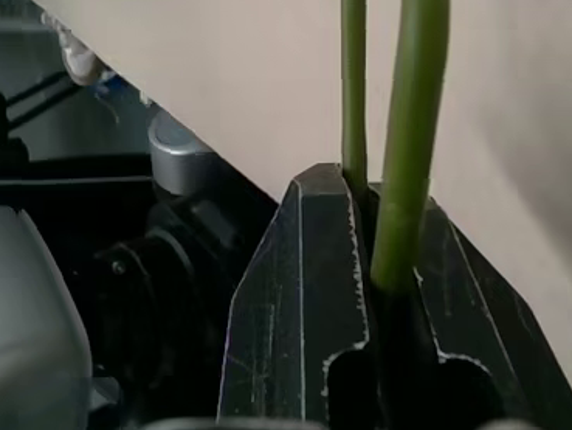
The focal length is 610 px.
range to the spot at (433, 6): 5.2 cm.
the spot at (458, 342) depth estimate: 6.1 cm.
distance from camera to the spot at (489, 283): 6.7 cm.
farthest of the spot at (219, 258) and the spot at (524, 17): The spot at (219, 258).
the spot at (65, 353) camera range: 30.9 cm.
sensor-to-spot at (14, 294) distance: 31.1 cm.
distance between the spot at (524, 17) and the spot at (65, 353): 27.3 cm.
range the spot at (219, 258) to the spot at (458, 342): 33.3 cm.
